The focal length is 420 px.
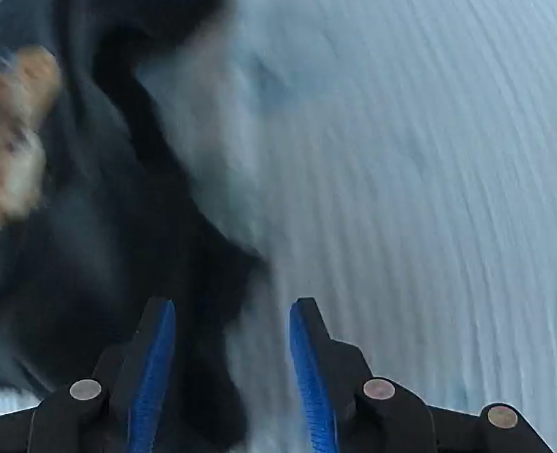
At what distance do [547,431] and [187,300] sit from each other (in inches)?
6.83

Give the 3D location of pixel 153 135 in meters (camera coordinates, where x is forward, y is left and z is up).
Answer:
(0.210, 0.065, 0.048)

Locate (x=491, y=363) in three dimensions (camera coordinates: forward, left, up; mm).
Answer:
(153, -89, -58)

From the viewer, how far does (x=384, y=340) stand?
6.52 inches

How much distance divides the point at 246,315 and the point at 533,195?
0.14 m

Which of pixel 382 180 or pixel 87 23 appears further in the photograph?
pixel 87 23

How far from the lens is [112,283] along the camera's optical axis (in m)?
0.18

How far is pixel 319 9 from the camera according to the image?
20.8 cm

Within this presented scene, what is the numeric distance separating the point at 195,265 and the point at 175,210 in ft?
0.09

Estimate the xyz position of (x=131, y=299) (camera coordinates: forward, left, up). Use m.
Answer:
(0.181, 0.066, -0.034)

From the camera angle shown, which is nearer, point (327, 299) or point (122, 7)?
point (327, 299)

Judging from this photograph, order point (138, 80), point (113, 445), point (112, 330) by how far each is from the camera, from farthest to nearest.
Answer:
point (138, 80) > point (112, 330) > point (113, 445)

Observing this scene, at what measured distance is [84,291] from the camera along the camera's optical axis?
0.19 metres

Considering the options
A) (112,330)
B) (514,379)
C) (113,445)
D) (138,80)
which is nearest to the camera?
(113,445)

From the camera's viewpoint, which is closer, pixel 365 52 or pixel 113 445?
pixel 113 445

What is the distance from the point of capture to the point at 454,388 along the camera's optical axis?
0.15 m

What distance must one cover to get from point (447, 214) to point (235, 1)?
0.17m

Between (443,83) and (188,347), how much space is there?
0.17m

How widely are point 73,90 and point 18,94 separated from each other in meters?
0.06

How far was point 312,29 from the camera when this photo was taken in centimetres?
20.6

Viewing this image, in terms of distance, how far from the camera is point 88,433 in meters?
0.07

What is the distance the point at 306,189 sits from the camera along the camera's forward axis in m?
0.19

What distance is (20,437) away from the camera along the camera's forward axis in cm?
6.4
